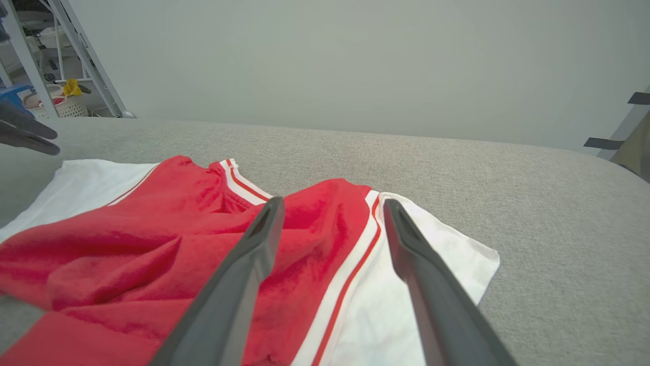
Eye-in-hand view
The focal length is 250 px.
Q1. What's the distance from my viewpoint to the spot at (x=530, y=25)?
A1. about 0.372 meters

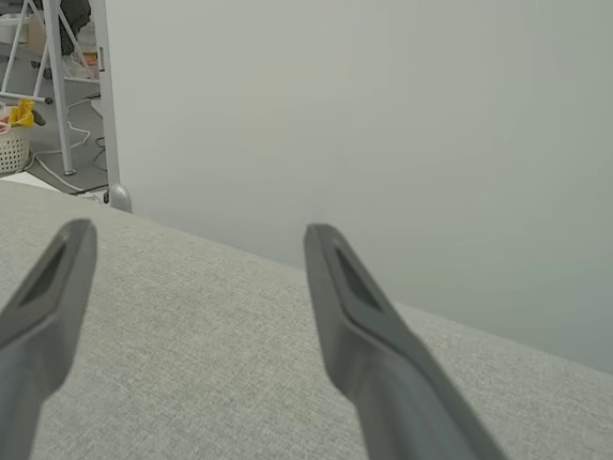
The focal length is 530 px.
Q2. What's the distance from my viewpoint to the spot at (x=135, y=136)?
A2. about 0.724 meters

